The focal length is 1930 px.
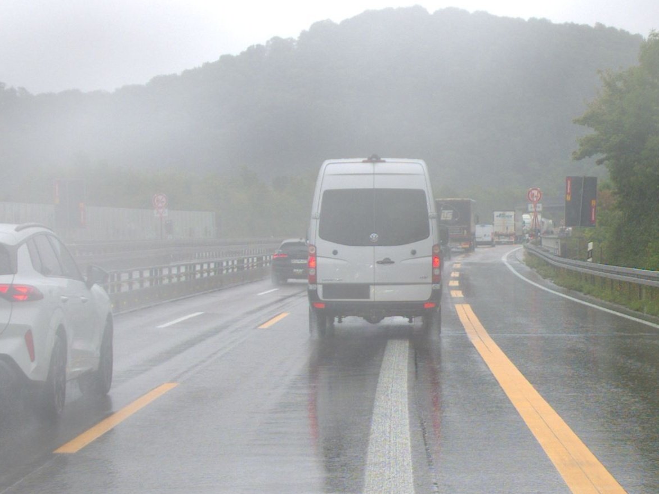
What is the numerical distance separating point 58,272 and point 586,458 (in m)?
4.09

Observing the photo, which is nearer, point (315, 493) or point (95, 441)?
point (95, 441)

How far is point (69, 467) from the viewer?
14161 mm

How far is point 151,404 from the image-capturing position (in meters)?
17.0

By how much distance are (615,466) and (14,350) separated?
4.47 m

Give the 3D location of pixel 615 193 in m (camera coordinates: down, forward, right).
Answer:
(-2.11, 76.07, 11.33)

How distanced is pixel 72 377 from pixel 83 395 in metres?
1.07

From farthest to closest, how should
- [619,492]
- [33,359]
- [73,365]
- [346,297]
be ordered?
[346,297]
[73,365]
[33,359]
[619,492]

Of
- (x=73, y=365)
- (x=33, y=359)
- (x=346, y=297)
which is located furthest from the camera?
(x=346, y=297)

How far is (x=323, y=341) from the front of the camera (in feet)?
89.5

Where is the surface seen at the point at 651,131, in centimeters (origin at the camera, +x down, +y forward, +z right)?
(-443, 7450, 1249)

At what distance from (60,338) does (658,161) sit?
61.6 m

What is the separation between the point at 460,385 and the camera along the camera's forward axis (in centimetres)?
2725

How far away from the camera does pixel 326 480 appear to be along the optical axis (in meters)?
27.3

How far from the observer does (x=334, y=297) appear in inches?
1076

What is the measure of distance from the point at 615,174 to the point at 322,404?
164ft

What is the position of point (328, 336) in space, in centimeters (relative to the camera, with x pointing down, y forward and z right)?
(127, 2746, -2)

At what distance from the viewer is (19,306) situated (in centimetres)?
1408

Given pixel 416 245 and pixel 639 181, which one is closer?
pixel 416 245

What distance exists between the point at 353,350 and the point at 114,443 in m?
13.4

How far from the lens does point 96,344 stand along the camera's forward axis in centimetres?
1416

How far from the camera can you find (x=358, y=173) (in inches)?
1081
